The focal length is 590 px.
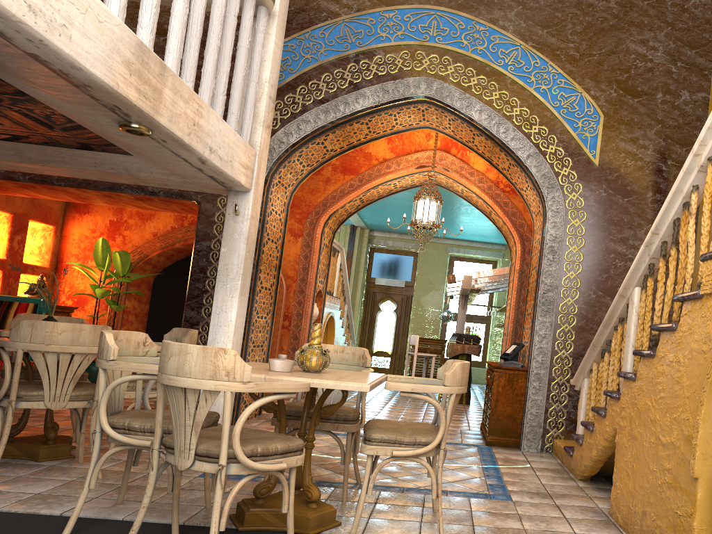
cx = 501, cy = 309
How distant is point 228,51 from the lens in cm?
463

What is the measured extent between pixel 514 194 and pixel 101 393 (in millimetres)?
8362

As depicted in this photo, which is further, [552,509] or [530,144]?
[530,144]

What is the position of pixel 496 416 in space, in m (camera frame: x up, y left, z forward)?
(-1.39, 0.00, 7.65)

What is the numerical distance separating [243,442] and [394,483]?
232 centimetres

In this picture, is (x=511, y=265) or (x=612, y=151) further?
(x=511, y=265)

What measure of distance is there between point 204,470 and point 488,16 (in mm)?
6820

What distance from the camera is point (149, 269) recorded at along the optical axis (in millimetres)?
10747

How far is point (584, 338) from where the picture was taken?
7711 millimetres

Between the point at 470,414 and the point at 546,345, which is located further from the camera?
the point at 470,414

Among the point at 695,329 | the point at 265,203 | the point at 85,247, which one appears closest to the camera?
the point at 695,329

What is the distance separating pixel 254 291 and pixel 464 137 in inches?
139

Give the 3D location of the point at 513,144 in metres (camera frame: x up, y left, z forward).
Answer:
(2.13, -0.15, 7.64)

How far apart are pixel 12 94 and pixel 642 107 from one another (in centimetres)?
665

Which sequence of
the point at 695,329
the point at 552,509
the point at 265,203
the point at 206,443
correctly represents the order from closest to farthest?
the point at 206,443 → the point at 695,329 → the point at 552,509 → the point at 265,203

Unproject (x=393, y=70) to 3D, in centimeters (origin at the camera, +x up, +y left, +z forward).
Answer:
(309, 141, 767)

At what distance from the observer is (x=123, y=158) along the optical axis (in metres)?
4.91

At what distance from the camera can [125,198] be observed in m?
7.65

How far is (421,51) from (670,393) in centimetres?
588

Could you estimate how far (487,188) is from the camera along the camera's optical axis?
10.9 metres

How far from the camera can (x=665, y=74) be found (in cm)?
797

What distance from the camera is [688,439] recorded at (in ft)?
11.6

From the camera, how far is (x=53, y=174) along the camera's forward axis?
17.7 ft
